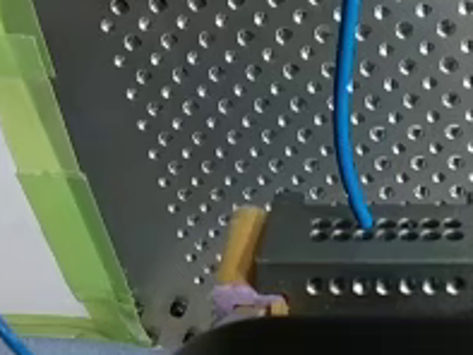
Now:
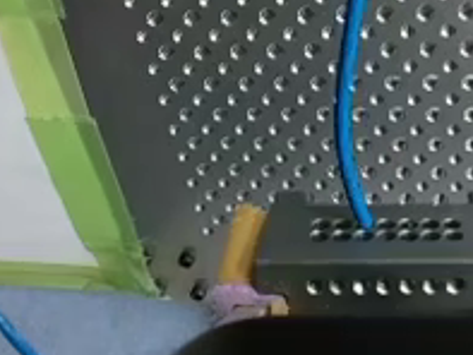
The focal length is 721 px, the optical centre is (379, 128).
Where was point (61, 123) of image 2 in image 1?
[51, 178]
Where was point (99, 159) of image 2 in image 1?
[90, 212]
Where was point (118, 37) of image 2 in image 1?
[108, 94]
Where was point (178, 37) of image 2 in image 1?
[167, 93]
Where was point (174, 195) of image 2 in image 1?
[164, 245]
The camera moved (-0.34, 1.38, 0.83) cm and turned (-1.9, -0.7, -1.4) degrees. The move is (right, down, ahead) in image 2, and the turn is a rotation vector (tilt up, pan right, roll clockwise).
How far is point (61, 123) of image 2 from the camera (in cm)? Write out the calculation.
Same point in image 1: (51, 178)
Lens distortion: small
Corrected for the turn = (51, 178) rotated by (1.9, 0.7, 1.4) degrees = (61, 146)
Disparity in y = 146 - 123 = 23 px
Pixels from centre = 146 - 128 = 18 px
Depth = (focal length * move down - pixels from centre * move ahead) / disparity = (721 * 1.38 - 18 * 0.83) / 23 = (994.98 - 14.94) / 23 = 980.04 / 23 = 42.6 cm
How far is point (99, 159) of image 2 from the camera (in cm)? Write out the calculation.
Same point in image 1: (90, 212)
Lens distortion: small
Corrected for the turn = (90, 212) rotated by (1.9, 0.7, 1.4) degrees = (99, 181)
Disparity in y = 181 - 159 = 22 px
Pixels from centre = 181 - 128 = 53 px
Depth = (focal length * move down - pixels from centre * move ahead) / disparity = (721 * 1.38 - 53 * 0.83) / 22 = (994.98 - 43.99) / 22 = 950.99 / 22 = 43.2 cm
